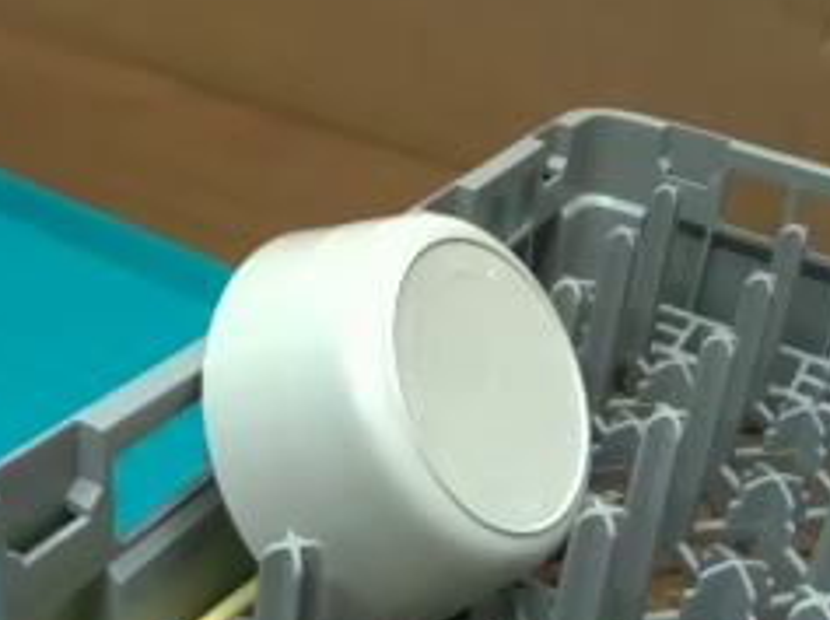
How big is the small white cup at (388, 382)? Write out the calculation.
Actual span ≈ 10.1 cm
Endpoints: (357, 225), (435, 617)
Apparent span = √((435 - 357)² + (617 - 225)²) = 400 px
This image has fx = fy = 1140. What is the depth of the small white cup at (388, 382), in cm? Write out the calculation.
Distance from the camera = focal length × actual span / apparent span = 1140 × 10.1 / 400 = 28.8 cm
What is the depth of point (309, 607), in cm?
25.1
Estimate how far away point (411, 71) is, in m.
0.71
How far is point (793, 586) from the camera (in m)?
0.38
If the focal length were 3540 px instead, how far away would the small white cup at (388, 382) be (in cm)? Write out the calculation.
Distance from the camera = focal length × actual span / apparent span = 3540 × 10.1 / 400 = 89.4 cm
